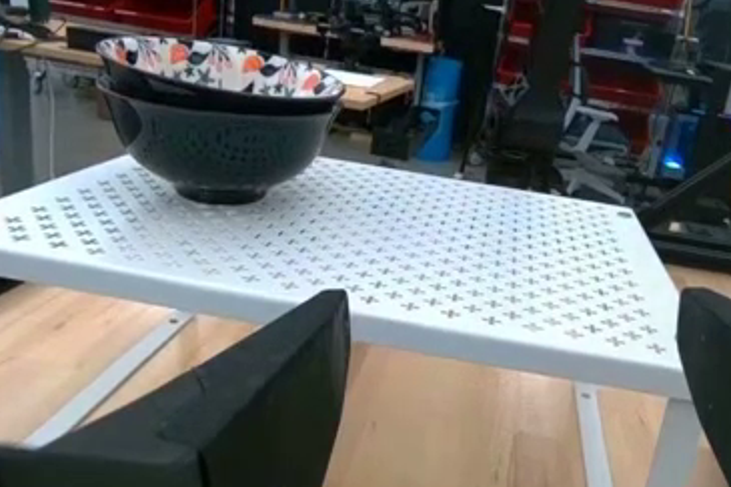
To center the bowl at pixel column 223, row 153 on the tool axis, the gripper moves 12.1 cm left and 2.2 cm down.
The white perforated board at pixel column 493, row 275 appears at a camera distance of 29.1 cm.
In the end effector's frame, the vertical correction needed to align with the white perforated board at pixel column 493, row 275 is 7.1 cm down.
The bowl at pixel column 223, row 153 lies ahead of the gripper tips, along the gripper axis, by 19.3 cm.
